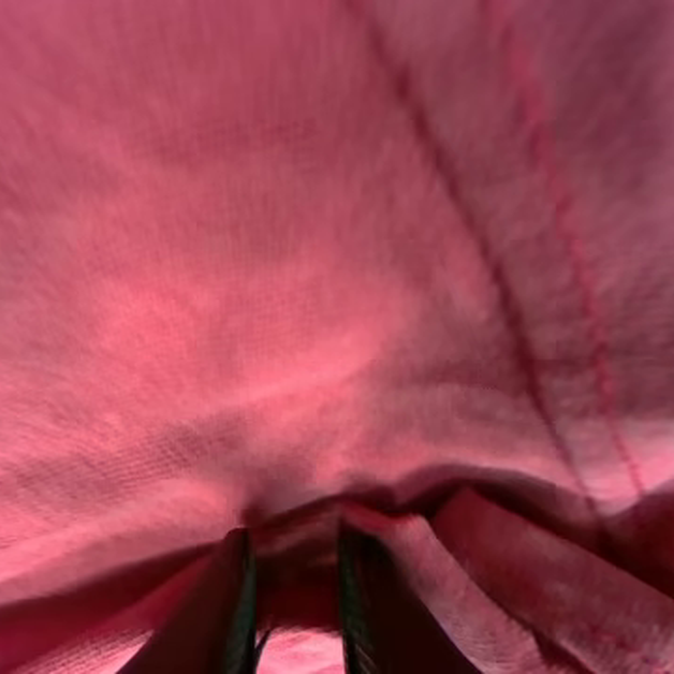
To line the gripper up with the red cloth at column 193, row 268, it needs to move 0.5 in left.
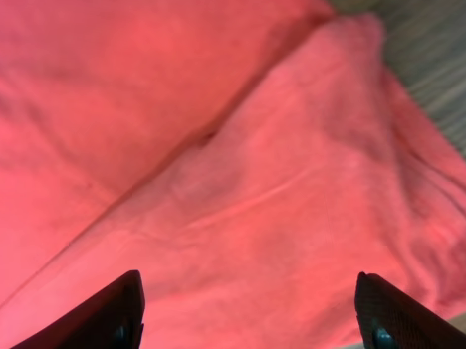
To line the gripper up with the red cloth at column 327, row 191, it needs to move 1.4 in right.
